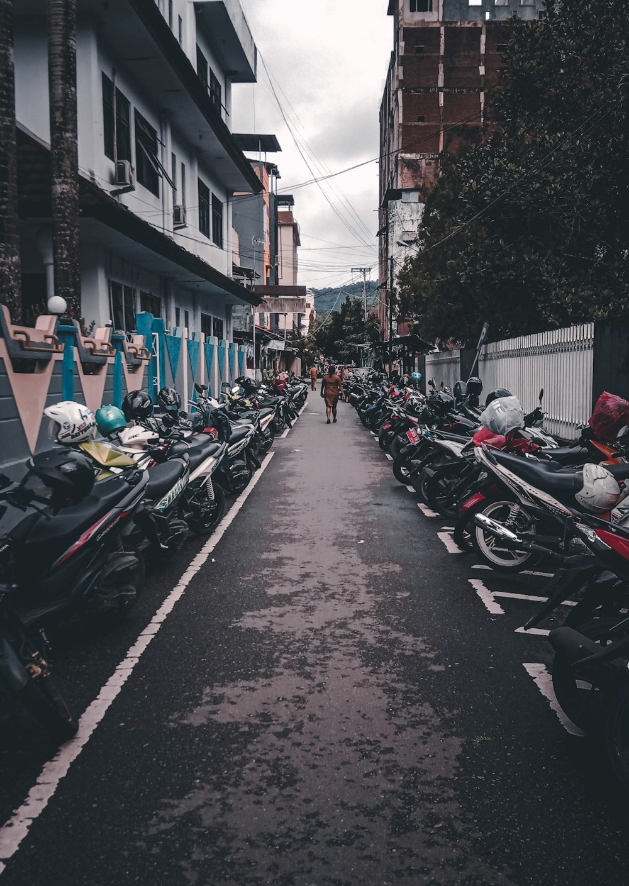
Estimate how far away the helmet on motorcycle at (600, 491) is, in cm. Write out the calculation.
Edges: (597, 464), (597, 513)
Actual span ≈ 26.2 cm
Span in the image = 513 - 464 = 49 px
Focal length ≈ 770 px
Depth = focal length * actual span / span in the image = 770 * 26.2 / 49 = 411.7 cm
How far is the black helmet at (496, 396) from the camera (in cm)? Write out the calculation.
Edges: (484, 403), (510, 392)
Actual span ≈ 34.7 cm
Span in the image = sqrt((510 - 484)^2 + (403 - 392)^2) = 28 px
Depth = focal length * actual span / span in the image = 770 * 34.7 / 28 = 954.3 cm
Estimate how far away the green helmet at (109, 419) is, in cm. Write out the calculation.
Edges: (109, 404), (109, 437)
Actual span ≈ 29.4 cm
Span in the image = 437 - 404 = 33 px
Depth = focal length * actual span / span in the image = 770 * 29.4 / 33 = 686.0 cm
